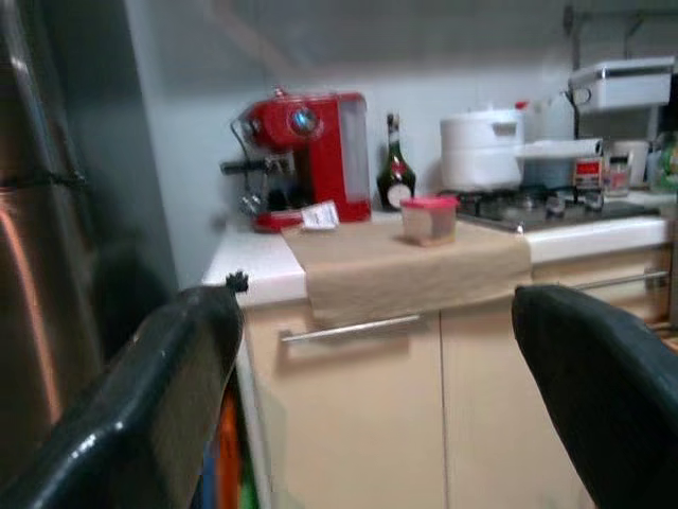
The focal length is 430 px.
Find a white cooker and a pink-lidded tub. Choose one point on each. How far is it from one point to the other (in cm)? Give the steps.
White cooker: pixel (483, 148), depth ≈ 93.4 cm
Pink-lidded tub: pixel (427, 218), depth ≈ 64.7 cm
Difference in the image plane ≈ 25.2 cm
Depth difference = 93.4 - 64.7 = 28.7 cm
Distance = √(difference in the image plane² + depth difference²) = √(25.2² + 28.7²) = 38.2 cm
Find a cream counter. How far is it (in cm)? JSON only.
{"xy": [403, 265], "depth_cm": 60.4}
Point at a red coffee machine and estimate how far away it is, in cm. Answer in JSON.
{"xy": [302, 153], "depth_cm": 92.0}
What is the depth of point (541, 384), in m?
0.092
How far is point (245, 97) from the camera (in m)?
1.051
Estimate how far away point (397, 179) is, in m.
1.047
